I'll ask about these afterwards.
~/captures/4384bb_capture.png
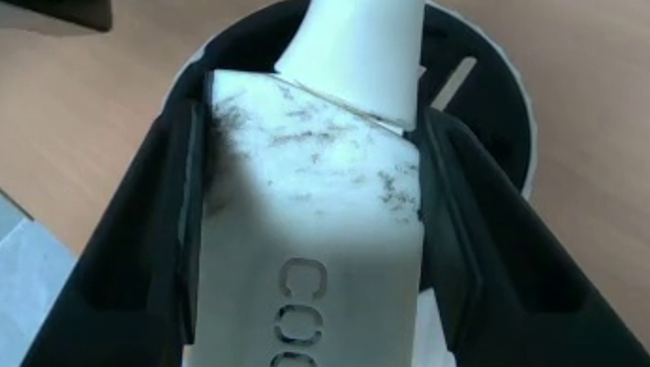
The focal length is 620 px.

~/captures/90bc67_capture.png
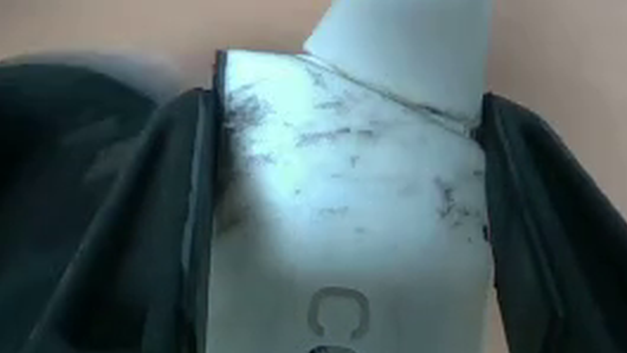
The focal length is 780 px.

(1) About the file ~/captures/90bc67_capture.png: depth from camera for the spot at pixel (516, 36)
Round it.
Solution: The camera sees the spot at pixel (516, 36) at a depth of 47 cm.
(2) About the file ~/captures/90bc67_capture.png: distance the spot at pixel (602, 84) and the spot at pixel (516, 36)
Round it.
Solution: The spot at pixel (602, 84) and the spot at pixel (516, 36) sit about 6 cm from each other.
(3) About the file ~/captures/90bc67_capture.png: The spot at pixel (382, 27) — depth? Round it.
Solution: The spot at pixel (382, 27) has a depth from the camera of 12 cm.
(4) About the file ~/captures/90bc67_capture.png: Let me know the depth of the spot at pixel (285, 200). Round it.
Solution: The spot at pixel (285, 200) lies at roughly 12 cm from the camera.
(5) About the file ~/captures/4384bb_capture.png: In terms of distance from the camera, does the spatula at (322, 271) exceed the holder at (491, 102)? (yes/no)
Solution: No.
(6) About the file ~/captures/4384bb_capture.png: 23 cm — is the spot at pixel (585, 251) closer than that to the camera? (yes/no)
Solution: No.
